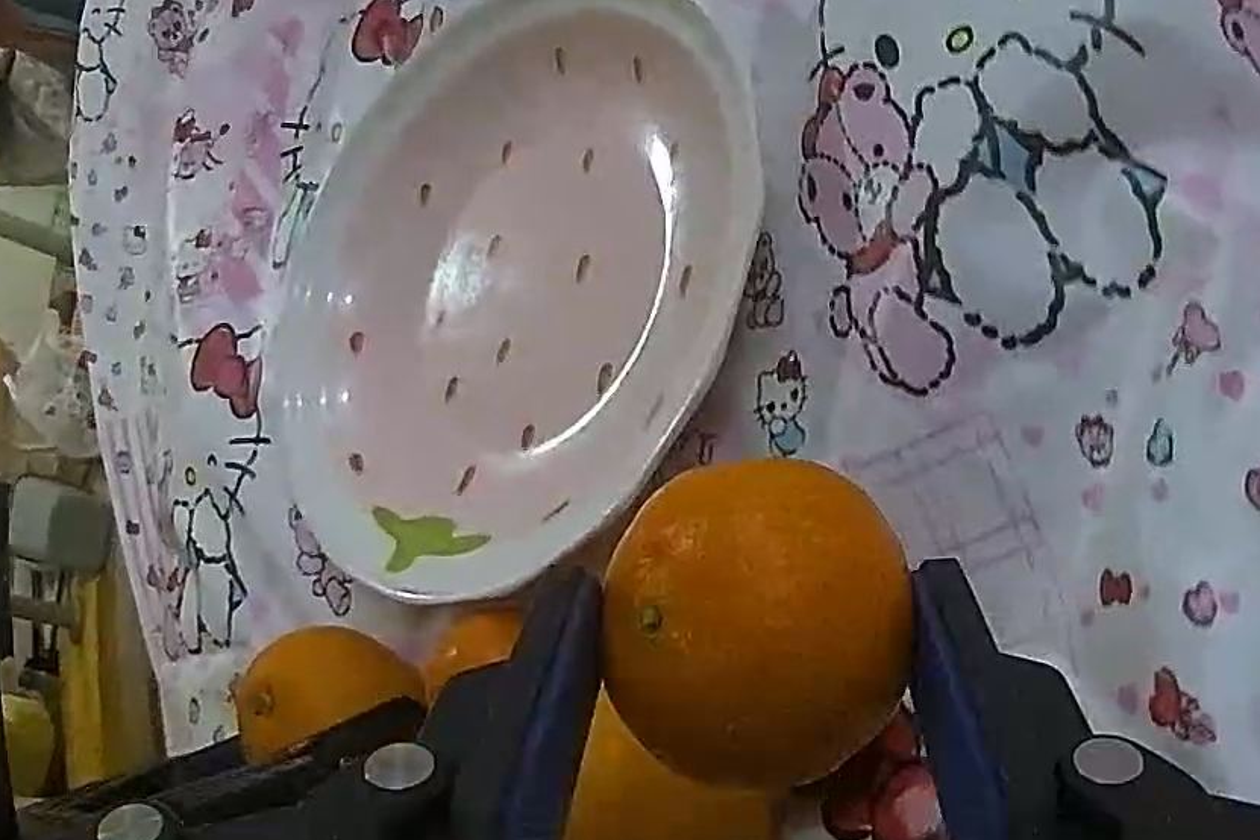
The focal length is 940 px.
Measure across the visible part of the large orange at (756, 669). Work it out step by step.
Actual size: about 4.3 cm
Edges: (756, 461), (756, 789)
Size in the image = 789 - 461 = 328 px
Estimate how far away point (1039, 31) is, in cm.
18.9
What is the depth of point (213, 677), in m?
0.294
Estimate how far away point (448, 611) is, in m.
0.259
